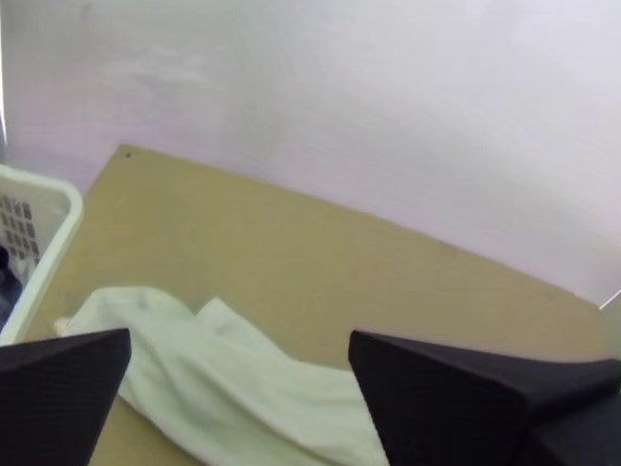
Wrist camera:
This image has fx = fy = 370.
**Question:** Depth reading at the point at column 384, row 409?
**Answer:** The range from the camera to the point at column 384, row 409 is 88 millimetres.

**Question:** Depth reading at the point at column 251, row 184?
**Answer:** The range from the camera to the point at column 251, row 184 is 569 millimetres.

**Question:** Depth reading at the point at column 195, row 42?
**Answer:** The range from the camera to the point at column 195, row 42 is 531 millimetres.

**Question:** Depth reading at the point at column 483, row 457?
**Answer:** The range from the camera to the point at column 483, row 457 is 54 millimetres.

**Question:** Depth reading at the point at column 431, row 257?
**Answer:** The range from the camera to the point at column 431, row 257 is 623 millimetres.

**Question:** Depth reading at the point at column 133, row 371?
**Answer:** The range from the camera to the point at column 133, row 371 is 293 millimetres.

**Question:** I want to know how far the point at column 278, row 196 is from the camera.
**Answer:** Seen from the camera, the point at column 278, row 196 lies at a depth of 572 millimetres.

